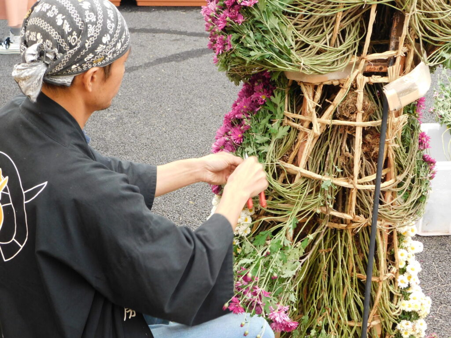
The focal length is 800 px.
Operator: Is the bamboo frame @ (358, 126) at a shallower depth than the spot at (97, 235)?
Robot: No.
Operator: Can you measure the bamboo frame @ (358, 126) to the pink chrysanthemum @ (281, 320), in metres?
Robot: Looks like 0.498 m.
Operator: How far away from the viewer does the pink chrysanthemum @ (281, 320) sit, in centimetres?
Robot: I'd say 188.4 cm.
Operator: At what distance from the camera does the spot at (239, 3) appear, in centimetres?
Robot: The spot at (239, 3) sits about 182.9 cm away.
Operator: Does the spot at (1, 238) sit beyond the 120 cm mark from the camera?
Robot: Yes.
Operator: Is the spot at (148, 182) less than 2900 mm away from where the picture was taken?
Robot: Yes.
